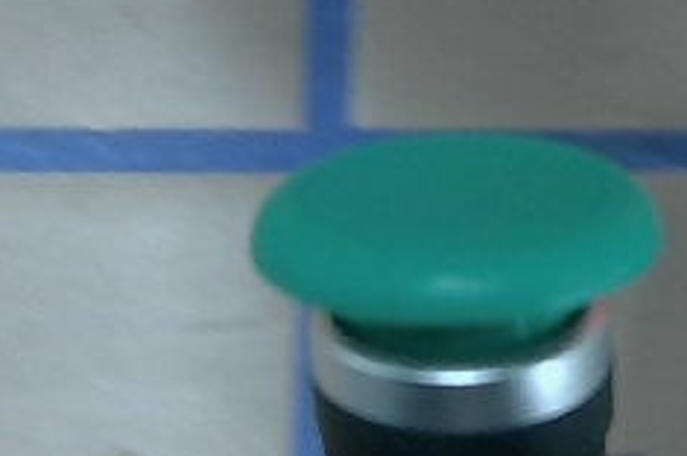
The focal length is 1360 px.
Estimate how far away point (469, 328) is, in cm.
13.1
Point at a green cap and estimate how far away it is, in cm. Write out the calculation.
Pixel: (448, 244)
Edge pixels: (255, 261), (661, 231)
Span in the image = sqrt((661 - 255)^2 + (261 - 231)^2) = 407 px
Physical span ≈ 4.2 cm
Depth = focal length * physical span / span in the image = 1360 * 4.2 / 407 = 14.0 cm
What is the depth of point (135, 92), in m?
0.292
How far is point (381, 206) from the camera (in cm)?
14.1
